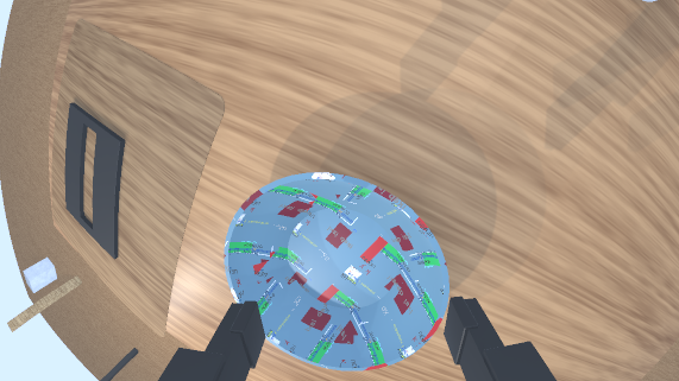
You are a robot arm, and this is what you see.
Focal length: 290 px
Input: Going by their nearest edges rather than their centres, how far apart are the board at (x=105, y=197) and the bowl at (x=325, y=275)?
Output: 19.1cm
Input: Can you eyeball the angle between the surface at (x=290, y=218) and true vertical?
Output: 41°
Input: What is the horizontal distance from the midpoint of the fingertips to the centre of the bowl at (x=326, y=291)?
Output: 3.7cm
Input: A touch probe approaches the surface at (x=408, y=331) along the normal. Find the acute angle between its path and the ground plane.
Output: 35°
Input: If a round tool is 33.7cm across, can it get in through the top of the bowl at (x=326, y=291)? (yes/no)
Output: no
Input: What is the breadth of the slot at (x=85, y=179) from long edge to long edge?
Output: 4.0cm
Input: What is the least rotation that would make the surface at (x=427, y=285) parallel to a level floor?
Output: 54°
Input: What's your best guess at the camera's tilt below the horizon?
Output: 70°
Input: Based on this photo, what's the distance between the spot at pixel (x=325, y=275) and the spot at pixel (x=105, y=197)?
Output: 29.6cm
